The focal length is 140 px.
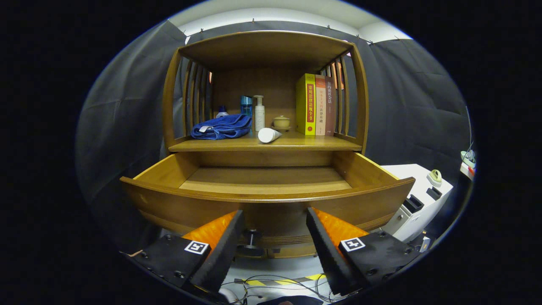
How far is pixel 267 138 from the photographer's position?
308mm

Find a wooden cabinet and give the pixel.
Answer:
[264,51]

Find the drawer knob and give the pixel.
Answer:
(252, 237)

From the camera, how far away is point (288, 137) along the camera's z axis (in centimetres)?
40.5

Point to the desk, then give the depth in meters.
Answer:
[305,143], 0.316 meters

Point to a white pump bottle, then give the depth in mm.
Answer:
[259, 113], 579 mm

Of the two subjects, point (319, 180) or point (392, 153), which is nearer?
point (319, 180)

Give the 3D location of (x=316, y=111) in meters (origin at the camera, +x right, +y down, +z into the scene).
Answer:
(0.147, -0.193, 0.455)

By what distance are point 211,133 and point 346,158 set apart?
1.301 feet

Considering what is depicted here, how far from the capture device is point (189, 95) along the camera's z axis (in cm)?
42.3

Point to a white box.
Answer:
(421, 184)

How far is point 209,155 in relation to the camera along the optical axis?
44.8 centimetres

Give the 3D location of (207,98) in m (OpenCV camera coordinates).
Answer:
(-0.330, -0.335, 0.560)

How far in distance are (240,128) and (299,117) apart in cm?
26.9

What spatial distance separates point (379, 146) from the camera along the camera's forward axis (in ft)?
3.072

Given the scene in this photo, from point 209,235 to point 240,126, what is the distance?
1.256 ft

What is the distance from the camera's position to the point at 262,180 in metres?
0.378

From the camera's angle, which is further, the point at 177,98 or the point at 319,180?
the point at 177,98

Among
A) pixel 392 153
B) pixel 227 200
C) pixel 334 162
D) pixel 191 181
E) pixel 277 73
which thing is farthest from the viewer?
pixel 392 153

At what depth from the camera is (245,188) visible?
13.11 inches

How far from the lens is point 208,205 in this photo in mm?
138

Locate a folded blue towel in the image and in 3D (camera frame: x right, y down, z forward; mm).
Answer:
(220, 126), at (-163, -109, 382)

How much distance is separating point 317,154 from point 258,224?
0.369m
